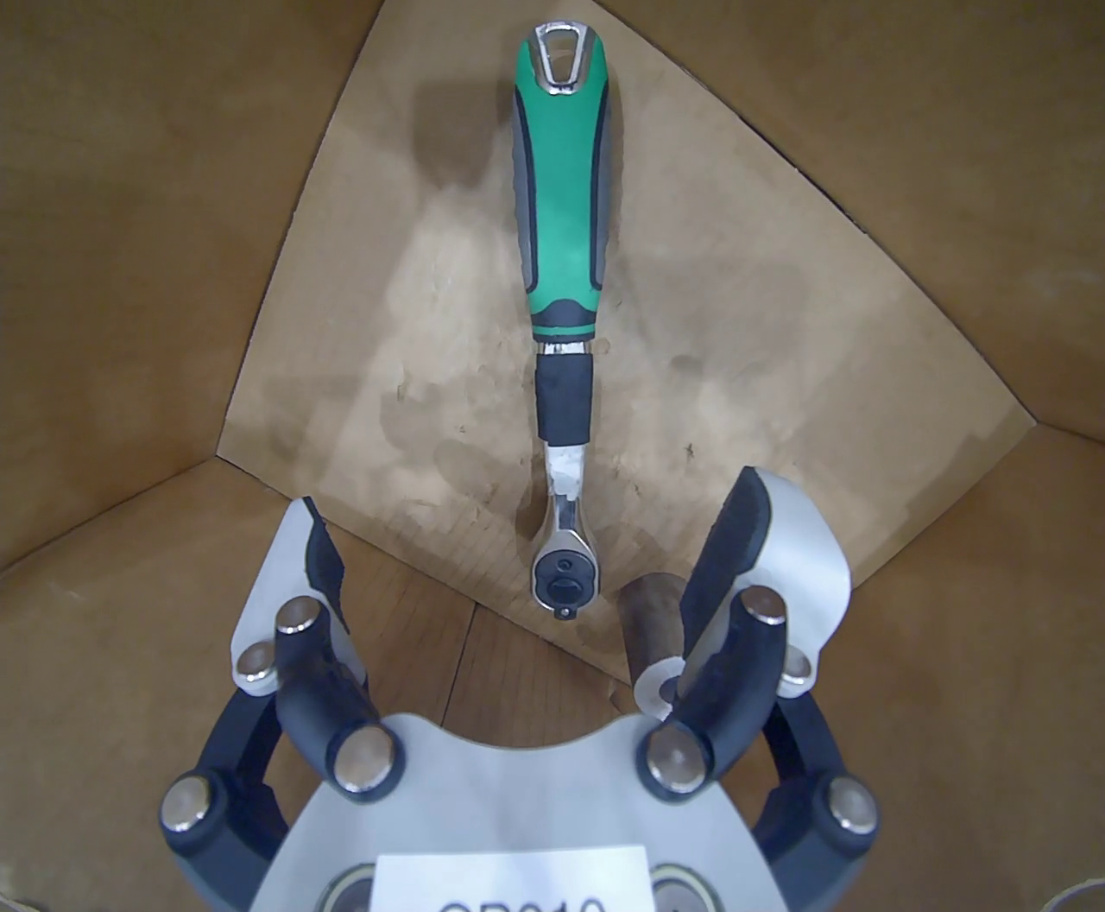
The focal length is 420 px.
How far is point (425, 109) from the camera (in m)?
0.136
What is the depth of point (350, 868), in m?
0.050
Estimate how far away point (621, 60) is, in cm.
12.8
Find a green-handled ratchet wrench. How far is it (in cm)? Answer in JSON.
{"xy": [562, 84], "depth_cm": 10.7}
